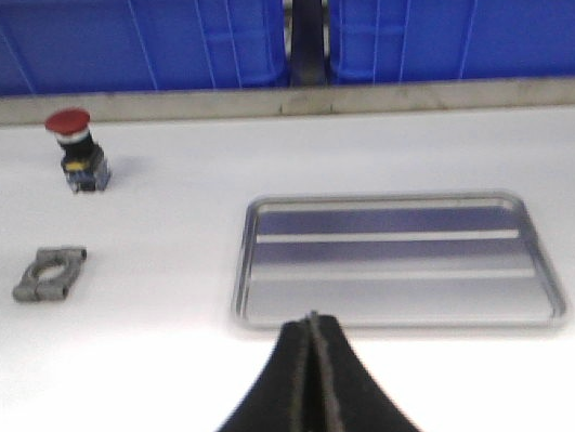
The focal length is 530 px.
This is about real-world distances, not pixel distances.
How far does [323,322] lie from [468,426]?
0.827 feet

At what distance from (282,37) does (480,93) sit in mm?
224

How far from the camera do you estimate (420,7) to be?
0.518 meters

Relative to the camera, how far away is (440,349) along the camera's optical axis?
1.176 feet

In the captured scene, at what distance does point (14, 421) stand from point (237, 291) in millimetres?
164

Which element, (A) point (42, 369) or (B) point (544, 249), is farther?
(B) point (544, 249)

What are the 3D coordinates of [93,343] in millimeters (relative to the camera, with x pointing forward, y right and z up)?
(383, -137, -90)

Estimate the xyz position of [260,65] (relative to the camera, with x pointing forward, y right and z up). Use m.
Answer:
(0.573, -0.029, 0.162)

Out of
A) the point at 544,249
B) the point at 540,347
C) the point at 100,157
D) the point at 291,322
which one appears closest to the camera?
the point at 291,322

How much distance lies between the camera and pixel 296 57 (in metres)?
0.625

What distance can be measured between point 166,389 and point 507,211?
1.008ft

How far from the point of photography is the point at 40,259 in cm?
43.8

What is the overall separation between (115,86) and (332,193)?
286 millimetres

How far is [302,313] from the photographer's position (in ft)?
1.266

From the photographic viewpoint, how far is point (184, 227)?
470mm

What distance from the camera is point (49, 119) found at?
1.574 feet

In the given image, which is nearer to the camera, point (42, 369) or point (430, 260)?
point (42, 369)

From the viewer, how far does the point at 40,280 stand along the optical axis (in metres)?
0.418

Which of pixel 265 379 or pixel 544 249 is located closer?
pixel 265 379

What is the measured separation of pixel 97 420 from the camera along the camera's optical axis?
1.111 feet

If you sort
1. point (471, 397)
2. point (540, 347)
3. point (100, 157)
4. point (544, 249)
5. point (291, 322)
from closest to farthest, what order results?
1. point (291, 322)
2. point (471, 397)
3. point (540, 347)
4. point (544, 249)
5. point (100, 157)

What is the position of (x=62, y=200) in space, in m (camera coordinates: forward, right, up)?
(0.511, -0.212, 0.014)

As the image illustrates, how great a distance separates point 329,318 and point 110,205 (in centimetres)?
42.8
